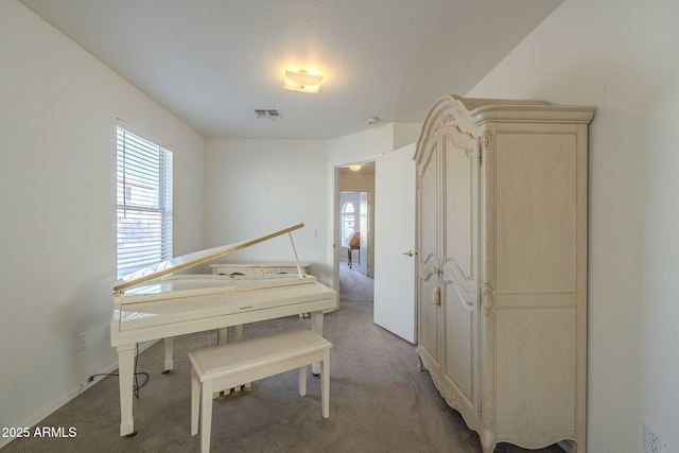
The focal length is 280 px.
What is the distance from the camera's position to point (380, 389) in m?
2.04

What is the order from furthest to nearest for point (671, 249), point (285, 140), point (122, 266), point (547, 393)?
point (285, 140) → point (122, 266) → point (547, 393) → point (671, 249)

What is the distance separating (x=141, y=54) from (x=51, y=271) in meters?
1.58

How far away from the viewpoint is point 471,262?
1.45 metres

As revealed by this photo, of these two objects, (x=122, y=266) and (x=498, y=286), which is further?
(x=122, y=266)

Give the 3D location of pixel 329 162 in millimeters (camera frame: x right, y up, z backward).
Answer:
(-146, 923, -4020)

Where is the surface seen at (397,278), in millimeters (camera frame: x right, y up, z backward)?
(636, -572, -3051)

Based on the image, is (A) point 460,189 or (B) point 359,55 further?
(B) point 359,55

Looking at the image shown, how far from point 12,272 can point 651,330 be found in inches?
122

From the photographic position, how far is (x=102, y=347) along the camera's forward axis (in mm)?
2162

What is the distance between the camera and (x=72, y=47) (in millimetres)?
1869

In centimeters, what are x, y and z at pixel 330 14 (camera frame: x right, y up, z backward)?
(-5, 121, -158)

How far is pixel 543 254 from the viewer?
136cm

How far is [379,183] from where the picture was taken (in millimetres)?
3312

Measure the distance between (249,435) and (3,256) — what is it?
65.6 inches

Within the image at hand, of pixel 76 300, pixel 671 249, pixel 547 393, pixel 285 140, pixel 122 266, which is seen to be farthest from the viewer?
pixel 285 140

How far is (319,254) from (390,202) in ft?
4.67

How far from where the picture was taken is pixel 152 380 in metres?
2.15

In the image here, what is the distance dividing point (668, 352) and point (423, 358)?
1355mm

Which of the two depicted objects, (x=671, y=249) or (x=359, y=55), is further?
(x=359, y=55)

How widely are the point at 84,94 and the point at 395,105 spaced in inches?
100

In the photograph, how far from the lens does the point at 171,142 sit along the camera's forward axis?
313 centimetres

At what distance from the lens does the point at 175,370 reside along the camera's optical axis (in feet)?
7.48
